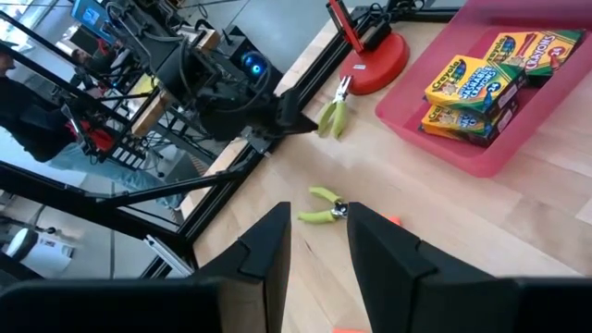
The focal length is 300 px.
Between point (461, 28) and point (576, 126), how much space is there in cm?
22.2

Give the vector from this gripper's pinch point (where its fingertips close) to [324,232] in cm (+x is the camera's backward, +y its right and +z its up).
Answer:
(-39.3, 3.9, -9.2)

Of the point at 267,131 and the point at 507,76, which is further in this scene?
the point at 267,131

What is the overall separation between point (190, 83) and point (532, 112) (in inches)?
17.36

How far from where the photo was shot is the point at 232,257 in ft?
0.214

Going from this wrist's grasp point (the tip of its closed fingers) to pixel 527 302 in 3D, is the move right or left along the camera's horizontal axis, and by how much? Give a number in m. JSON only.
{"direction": "right", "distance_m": 0.018}

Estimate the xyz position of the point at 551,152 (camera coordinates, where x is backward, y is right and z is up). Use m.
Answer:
(-0.349, 0.302, 0.016)

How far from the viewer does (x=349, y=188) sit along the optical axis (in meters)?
0.517

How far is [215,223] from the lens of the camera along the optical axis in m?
0.723

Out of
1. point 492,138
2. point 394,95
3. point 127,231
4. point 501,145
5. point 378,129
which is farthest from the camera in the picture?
point 127,231

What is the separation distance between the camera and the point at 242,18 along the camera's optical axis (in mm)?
4322

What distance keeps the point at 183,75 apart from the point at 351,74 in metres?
0.349

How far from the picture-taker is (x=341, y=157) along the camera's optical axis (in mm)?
565

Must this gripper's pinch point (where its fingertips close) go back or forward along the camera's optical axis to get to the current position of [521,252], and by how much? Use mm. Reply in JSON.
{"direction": "forward", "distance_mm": 210}

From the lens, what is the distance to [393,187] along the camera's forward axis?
0.462m

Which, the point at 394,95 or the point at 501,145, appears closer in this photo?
the point at 501,145

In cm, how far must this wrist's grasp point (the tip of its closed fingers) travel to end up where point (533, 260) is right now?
32.2

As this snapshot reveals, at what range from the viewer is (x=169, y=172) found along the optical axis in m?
3.308

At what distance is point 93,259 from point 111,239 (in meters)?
0.331

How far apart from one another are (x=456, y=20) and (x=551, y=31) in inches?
4.81

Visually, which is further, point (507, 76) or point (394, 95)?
point (394, 95)

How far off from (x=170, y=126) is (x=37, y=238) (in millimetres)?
3096

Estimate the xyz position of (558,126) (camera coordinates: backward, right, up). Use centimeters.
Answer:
(-35.7, 31.7, 4.8)

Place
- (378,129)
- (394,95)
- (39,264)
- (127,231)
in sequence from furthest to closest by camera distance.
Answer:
(39,264) → (127,231) → (378,129) → (394,95)

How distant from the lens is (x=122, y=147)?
6.051 ft

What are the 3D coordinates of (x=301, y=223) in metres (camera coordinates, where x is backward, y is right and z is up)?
(-0.547, 0.012, -0.104)

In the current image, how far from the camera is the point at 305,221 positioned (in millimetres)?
539
